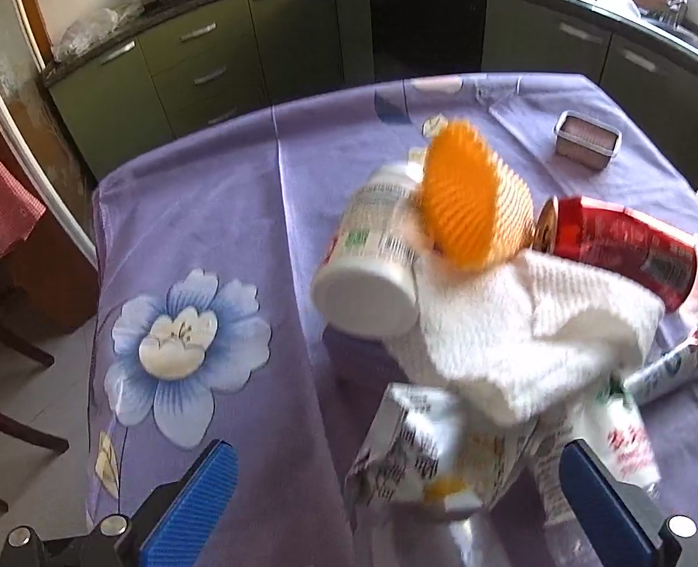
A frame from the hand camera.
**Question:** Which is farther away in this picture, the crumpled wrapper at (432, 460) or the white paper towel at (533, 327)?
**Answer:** the white paper towel

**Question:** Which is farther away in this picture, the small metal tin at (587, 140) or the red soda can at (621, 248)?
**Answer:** the small metal tin

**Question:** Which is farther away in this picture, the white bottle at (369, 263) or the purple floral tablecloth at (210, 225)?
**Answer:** the purple floral tablecloth

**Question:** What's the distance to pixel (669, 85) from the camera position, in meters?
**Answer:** 0.550 m

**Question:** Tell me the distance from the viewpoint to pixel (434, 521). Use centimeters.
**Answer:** 12.0 cm

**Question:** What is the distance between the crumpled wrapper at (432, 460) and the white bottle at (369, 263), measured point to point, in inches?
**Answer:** 2.9 in

